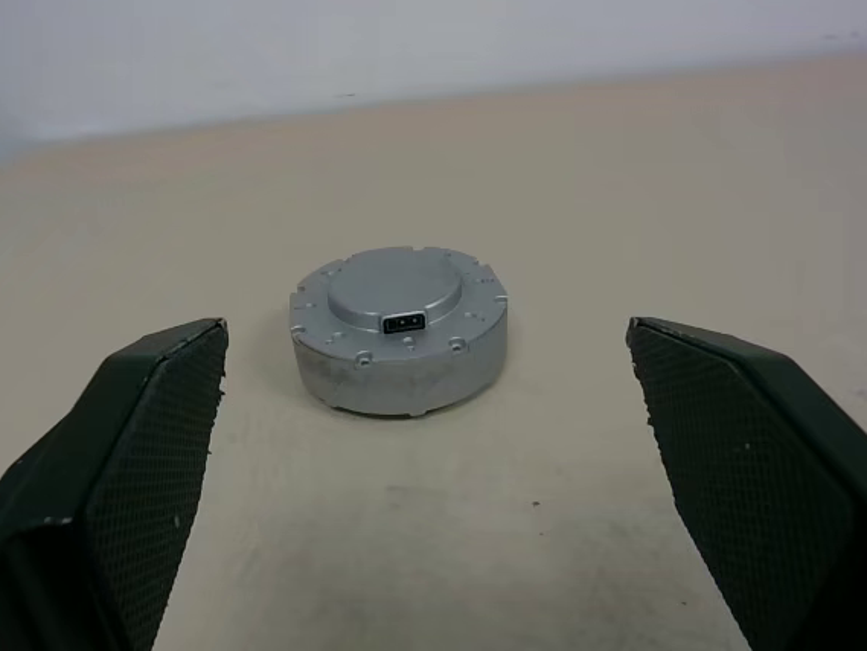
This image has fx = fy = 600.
[request] Tell me if the grey round disc is wider than 200 millimeters.
[reply] Nope
[request] Distance of the grey round disc from the lens? Answer in mm. Use a full sentence.
[reply] The range from the camera to the grey round disc is 218 millimeters.
